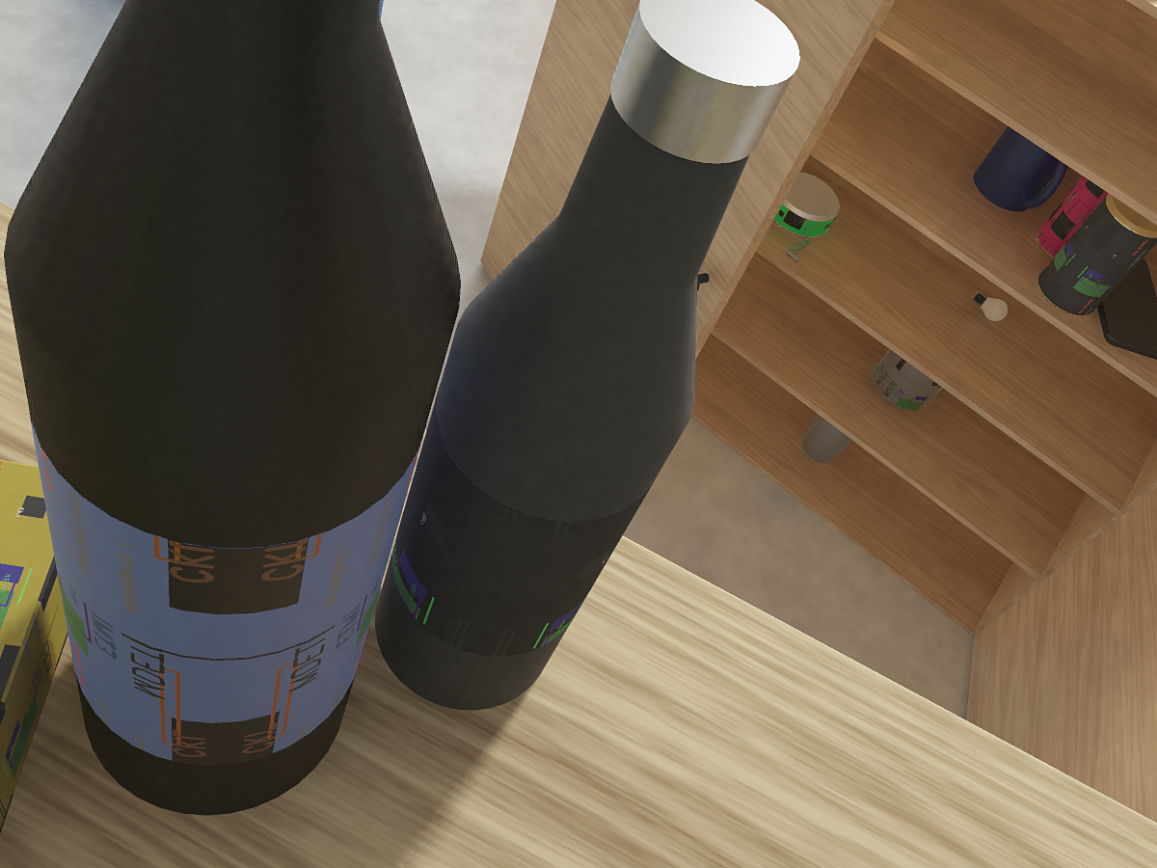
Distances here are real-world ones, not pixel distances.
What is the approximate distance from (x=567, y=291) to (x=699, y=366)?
1.389 m

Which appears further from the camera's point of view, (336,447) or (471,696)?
(471,696)

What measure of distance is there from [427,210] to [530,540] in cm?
11.1

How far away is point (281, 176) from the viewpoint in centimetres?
15.5

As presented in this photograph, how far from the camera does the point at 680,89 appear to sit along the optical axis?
19.0cm

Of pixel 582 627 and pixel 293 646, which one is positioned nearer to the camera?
pixel 293 646

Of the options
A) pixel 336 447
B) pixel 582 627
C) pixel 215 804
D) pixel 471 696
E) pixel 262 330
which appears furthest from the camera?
pixel 582 627

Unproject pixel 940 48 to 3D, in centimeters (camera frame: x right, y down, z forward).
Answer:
(36.0, -38.3, 110.9)

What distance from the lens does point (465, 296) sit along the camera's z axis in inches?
61.83

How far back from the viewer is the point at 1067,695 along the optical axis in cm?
117.8

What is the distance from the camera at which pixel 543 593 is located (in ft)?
0.974

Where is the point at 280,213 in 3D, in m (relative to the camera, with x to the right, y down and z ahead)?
(-0.042, -0.031, 0.158)

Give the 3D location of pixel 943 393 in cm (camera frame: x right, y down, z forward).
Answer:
(48.6, -5.3, 148.8)

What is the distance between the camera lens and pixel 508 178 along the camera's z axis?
148.6 cm

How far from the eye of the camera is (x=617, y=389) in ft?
0.784

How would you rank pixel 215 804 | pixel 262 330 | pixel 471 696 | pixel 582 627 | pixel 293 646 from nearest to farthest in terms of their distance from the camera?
pixel 262 330 → pixel 293 646 → pixel 215 804 → pixel 471 696 → pixel 582 627

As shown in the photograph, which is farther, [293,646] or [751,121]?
[293,646]

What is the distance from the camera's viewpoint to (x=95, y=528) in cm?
20.5

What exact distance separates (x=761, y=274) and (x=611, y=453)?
132.3cm

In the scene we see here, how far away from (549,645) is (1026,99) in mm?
966

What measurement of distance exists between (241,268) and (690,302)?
0.350ft

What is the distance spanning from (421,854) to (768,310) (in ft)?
4.059

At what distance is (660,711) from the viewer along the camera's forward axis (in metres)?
0.374
